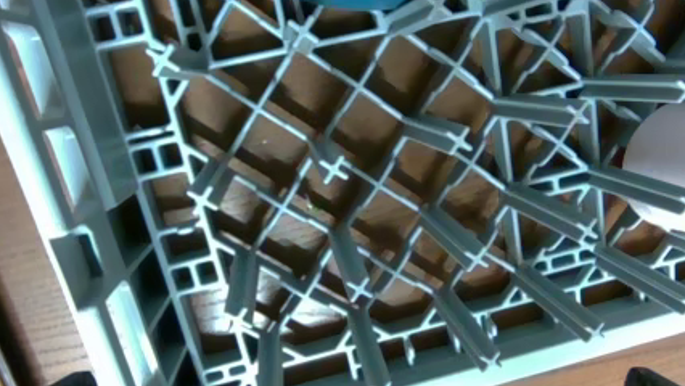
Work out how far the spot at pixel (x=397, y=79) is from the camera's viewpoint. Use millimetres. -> 295 mm.
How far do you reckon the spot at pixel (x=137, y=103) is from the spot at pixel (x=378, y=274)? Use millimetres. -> 167 mm.
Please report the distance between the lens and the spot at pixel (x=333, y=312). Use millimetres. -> 325 mm.
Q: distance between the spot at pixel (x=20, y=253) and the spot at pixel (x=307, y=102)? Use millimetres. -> 179 mm.
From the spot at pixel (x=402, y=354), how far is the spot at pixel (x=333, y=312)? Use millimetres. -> 54 mm.
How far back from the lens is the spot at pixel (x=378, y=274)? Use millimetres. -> 321 mm.
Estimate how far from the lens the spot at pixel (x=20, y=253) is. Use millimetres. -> 291 mm.
